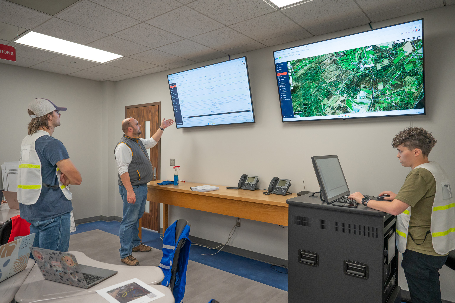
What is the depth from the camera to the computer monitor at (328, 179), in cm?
210.4
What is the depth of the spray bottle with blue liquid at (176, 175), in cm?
402.7
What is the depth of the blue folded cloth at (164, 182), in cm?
409.4
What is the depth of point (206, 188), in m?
3.60
